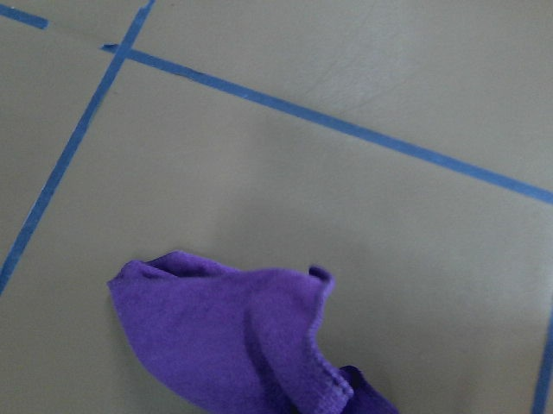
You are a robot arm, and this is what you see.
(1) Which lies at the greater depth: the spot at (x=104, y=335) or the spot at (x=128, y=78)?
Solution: The spot at (x=128, y=78).
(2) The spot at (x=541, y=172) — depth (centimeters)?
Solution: 35.2 cm.
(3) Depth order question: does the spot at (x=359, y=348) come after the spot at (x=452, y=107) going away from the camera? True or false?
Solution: False.
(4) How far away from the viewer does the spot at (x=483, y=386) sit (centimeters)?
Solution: 30.8 cm.
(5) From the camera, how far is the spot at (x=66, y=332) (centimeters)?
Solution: 30.6 cm.
